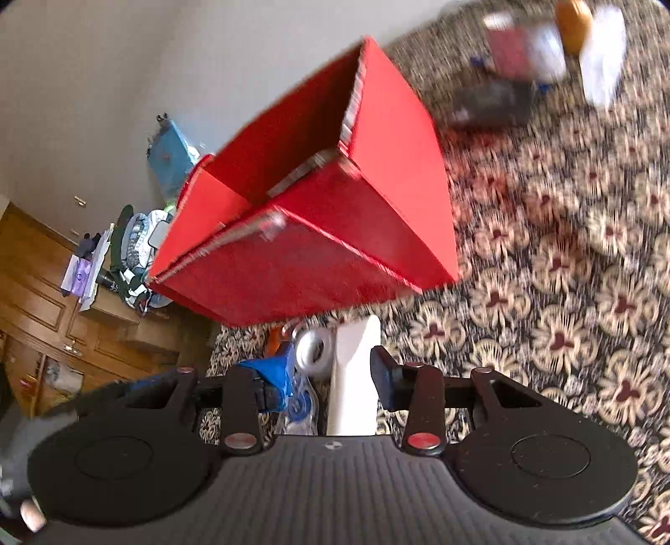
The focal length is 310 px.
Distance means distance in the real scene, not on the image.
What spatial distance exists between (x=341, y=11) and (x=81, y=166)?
1.320m

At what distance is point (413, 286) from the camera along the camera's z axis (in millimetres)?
214

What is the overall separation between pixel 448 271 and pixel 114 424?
19.3 centimetres

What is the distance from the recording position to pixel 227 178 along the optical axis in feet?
1.338

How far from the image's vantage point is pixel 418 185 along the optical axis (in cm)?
18.9

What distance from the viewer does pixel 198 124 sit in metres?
0.814

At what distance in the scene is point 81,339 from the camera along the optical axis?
177.0 centimetres

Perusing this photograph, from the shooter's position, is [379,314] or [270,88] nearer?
[379,314]

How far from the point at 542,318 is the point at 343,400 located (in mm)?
140

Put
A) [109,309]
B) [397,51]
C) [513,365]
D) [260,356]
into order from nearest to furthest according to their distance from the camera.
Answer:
[513,365] < [260,356] < [397,51] < [109,309]

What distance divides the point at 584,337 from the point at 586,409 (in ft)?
0.137

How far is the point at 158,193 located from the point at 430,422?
1379 millimetres

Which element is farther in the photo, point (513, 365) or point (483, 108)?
point (483, 108)

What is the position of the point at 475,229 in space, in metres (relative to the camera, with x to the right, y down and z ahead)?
(0.107, -0.033, 0.219)

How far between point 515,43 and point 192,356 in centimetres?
144.1

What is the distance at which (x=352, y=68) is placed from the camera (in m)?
0.252

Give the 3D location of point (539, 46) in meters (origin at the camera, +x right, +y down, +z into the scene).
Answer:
(0.185, -0.205, 0.179)

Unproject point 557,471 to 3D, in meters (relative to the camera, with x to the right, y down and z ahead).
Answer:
(0.042, 0.037, 0.038)

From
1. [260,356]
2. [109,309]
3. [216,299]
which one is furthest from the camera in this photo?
[109,309]

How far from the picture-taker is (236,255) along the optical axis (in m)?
0.207

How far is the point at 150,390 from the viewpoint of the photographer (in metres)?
0.070

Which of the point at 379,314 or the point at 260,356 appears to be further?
the point at 260,356

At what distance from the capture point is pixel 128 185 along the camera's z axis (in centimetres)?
112.6
